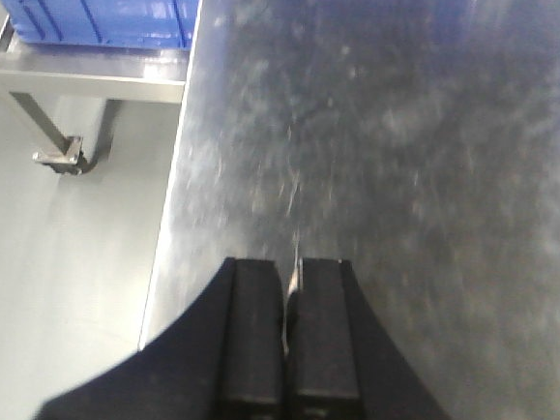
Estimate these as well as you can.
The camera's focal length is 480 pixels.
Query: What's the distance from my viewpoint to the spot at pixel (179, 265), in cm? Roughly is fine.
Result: 23
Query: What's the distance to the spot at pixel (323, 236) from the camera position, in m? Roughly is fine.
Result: 0.24
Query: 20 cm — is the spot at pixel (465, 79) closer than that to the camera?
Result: No.
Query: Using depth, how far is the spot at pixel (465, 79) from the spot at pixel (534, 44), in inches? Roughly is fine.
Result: 2
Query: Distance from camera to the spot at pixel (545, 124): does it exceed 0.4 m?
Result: No.
